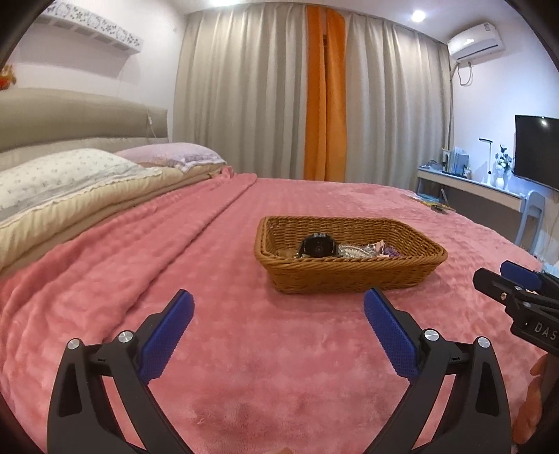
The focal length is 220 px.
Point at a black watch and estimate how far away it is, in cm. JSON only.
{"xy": [317, 244], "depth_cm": 32.0}
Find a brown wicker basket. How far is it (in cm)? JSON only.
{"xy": [349, 276], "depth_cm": 25.1}
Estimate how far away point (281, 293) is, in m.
0.271
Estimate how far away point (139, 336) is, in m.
0.065
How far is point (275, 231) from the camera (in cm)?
39.5
